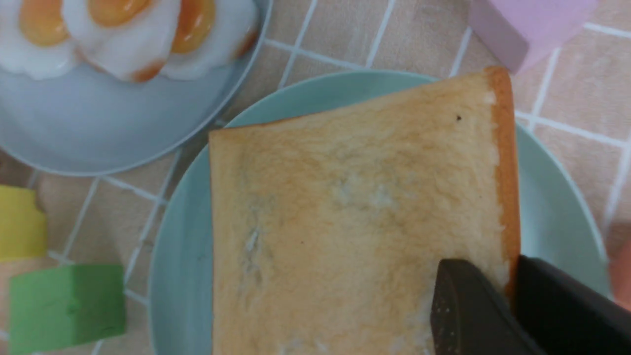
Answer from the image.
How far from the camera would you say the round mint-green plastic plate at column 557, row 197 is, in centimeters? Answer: Approximately 17.8 cm
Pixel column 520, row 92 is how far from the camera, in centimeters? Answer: Approximately 20.2 cm
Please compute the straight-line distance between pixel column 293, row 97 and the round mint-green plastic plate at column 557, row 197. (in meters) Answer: Approximately 0.120 m
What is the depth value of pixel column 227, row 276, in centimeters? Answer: Approximately 16.9 cm
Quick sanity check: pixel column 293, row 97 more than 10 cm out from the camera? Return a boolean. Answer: True
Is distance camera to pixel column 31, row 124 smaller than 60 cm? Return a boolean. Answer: True
